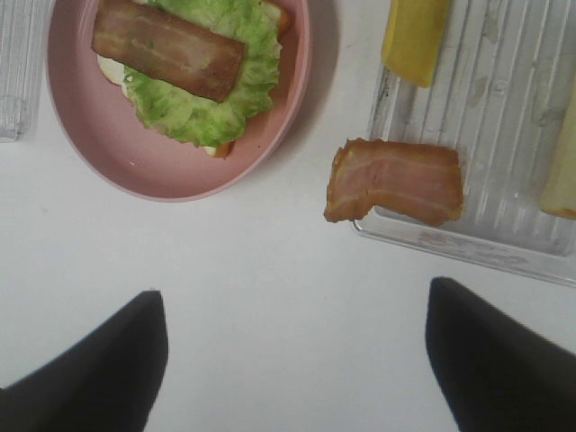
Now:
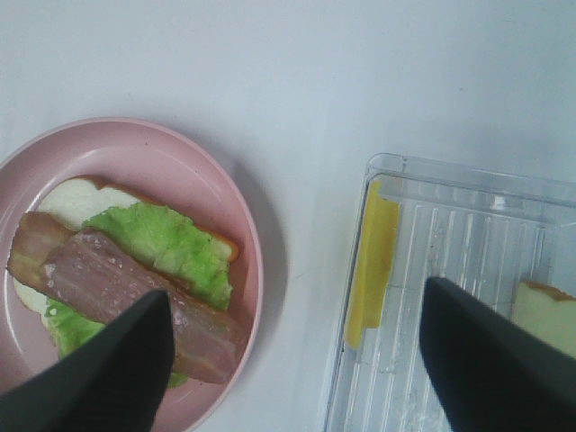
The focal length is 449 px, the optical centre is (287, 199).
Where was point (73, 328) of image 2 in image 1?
[147, 94]
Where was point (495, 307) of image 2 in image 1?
[556, 59]
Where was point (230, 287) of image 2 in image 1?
[280, 46]
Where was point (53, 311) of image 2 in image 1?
[130, 78]
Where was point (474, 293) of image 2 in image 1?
[537, 45]
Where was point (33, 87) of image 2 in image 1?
out of view
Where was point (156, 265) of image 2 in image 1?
[212, 29]
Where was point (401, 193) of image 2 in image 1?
out of view
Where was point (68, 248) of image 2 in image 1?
[137, 18]
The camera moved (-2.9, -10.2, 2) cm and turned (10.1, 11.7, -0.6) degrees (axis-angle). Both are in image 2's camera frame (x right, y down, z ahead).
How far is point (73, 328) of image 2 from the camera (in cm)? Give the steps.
Match in image 1: (147, 94)
Lens distortion: small
Without the rotation = (147, 94) rotated by (-10.1, -11.7, 0.6) degrees = (44, 168)
Disparity in y = 168 - 328 = -160 px
Pixels from centre = 168 - 199 = -31 px
Depth = (focal length × move down - pixels from centre × move ahead) / disparity = (449 × (-10.2) - (-31) × 2) / (-160) = (-4579.8 - (-62)) / (-160) = -4517.8 / (-160) = 28.2 cm
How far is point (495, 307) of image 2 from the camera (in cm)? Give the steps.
Match in image 1: (556, 59)
Lens distortion: small
Without the rotation = (556, 59) rotated by (-10.1, -11.7, 0.6) degrees = (437, 153)
Disparity in y = 153 - 307 = -154 px
Pixels from centre = 153 - 199 = -46 px
Depth = (focal length × move down - pixels from centre × move ahead) / disparity = (449 × (-10.2) - (-46) × 2) / (-154) = (-4579.8 - (-92)) / (-154) = -4487.8 / (-154) = 29.1 cm
